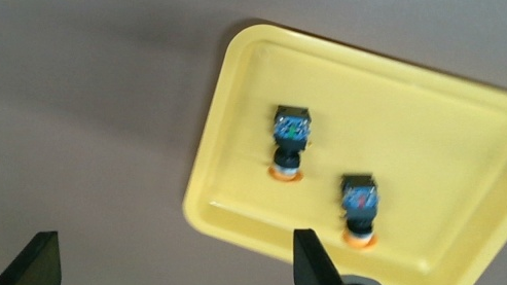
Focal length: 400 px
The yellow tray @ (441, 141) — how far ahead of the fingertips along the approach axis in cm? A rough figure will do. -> 24
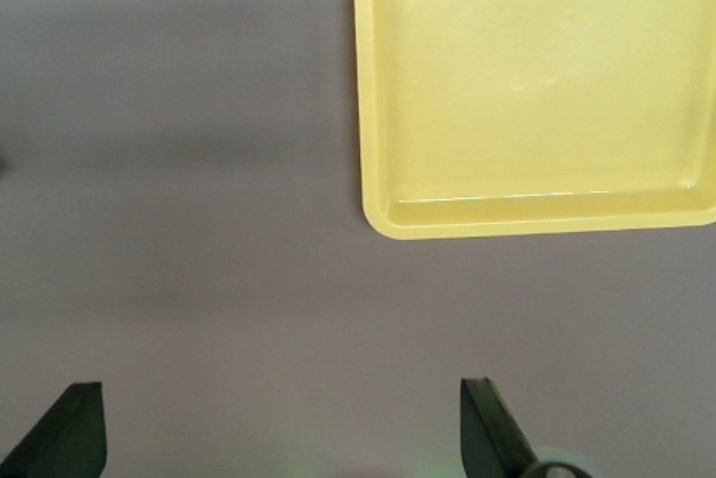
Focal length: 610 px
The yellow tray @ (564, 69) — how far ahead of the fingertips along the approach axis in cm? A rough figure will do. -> 36
